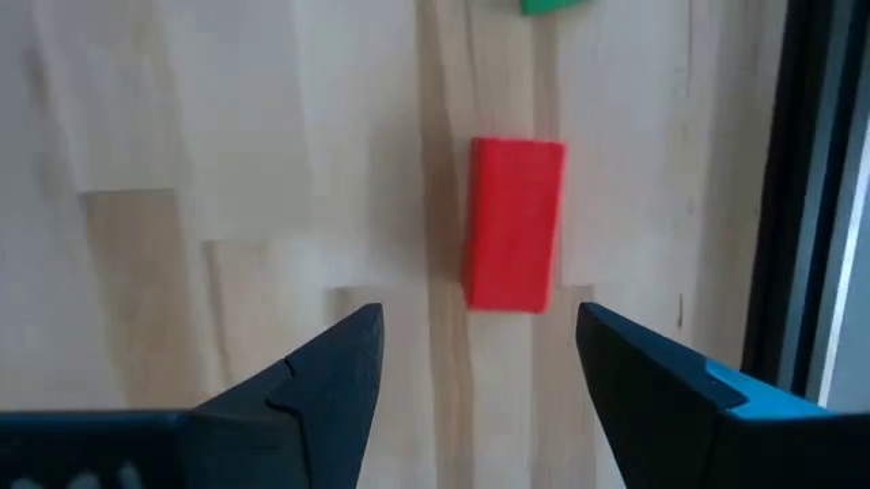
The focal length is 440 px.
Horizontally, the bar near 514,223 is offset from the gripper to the right.
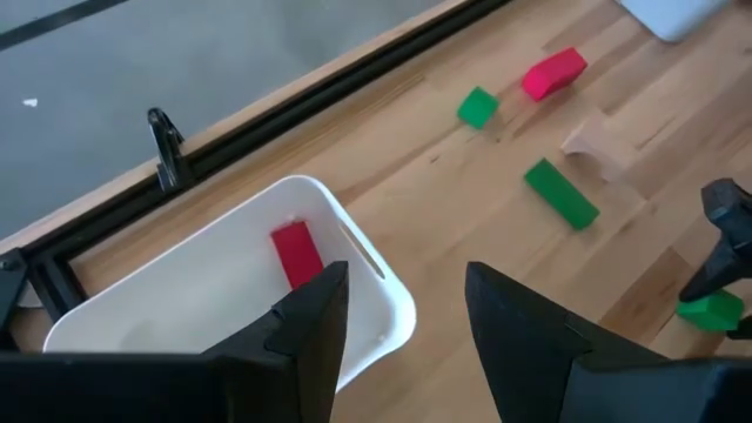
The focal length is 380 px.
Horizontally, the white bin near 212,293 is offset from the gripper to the left.
